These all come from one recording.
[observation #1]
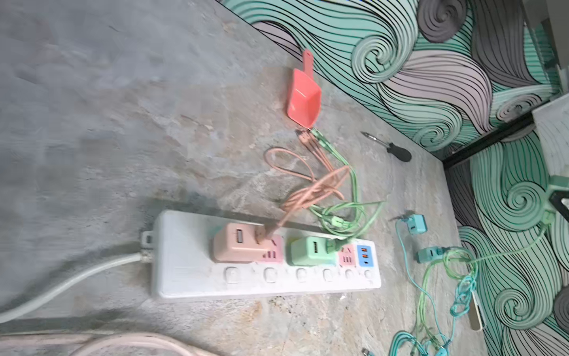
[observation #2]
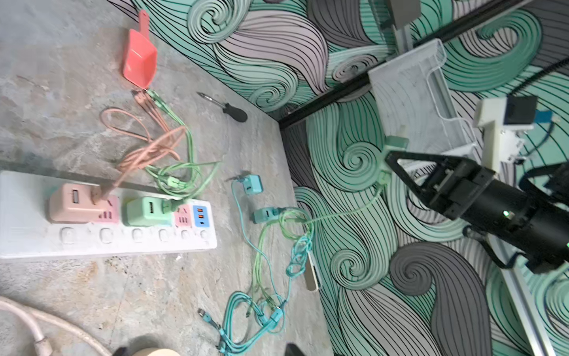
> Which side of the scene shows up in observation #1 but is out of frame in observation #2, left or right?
left
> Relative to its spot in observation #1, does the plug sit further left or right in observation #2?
left
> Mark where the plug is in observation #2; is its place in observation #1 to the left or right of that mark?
right
